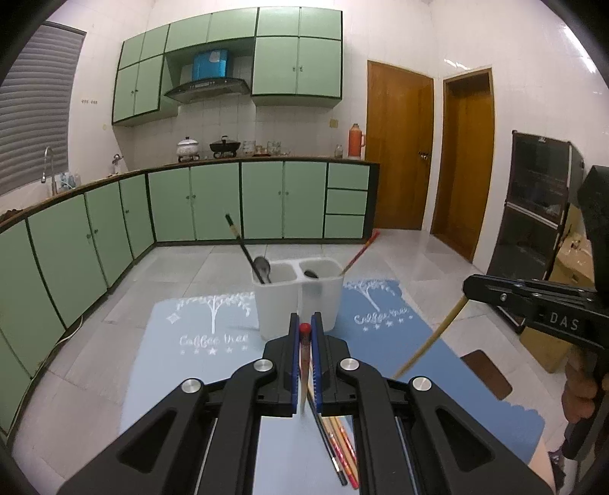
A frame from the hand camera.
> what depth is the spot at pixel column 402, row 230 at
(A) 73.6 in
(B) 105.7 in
(B) 105.7 in
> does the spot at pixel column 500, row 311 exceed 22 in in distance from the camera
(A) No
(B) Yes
(B) Yes
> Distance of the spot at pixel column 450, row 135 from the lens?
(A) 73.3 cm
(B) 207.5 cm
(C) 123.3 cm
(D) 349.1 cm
(B) 207.5 cm
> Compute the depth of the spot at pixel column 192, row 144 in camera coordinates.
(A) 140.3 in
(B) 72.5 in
(B) 72.5 in
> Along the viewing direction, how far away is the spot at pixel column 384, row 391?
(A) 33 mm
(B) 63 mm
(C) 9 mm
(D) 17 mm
(B) 63 mm
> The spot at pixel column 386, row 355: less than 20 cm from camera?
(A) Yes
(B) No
(B) No
